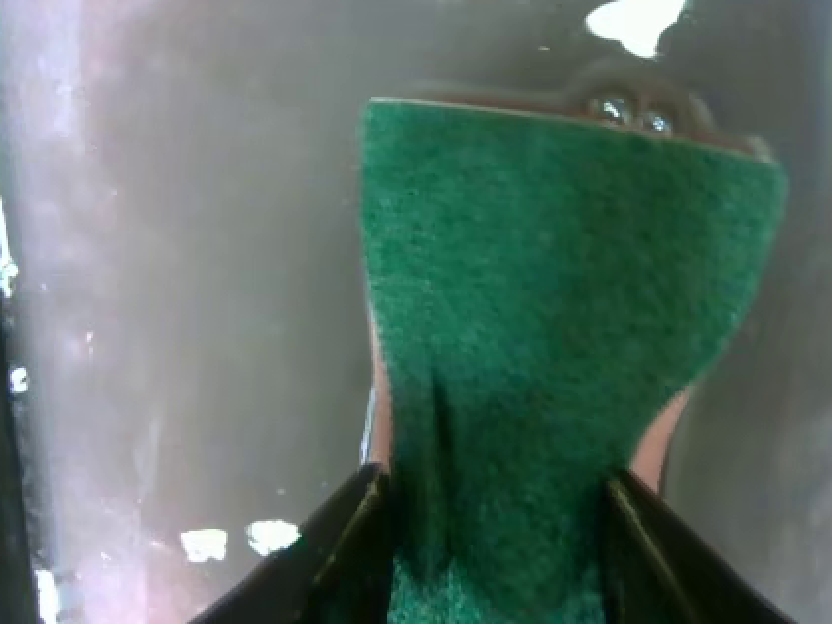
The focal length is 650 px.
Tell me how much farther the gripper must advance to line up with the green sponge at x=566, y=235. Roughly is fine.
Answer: Around 8 millimeters
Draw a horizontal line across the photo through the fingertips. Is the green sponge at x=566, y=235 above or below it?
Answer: Above
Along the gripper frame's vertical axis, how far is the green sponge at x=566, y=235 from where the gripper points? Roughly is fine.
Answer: 39 millimeters up
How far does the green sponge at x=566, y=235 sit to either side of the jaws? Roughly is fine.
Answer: 10 millimeters to the right
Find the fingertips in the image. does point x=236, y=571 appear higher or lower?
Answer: Lower
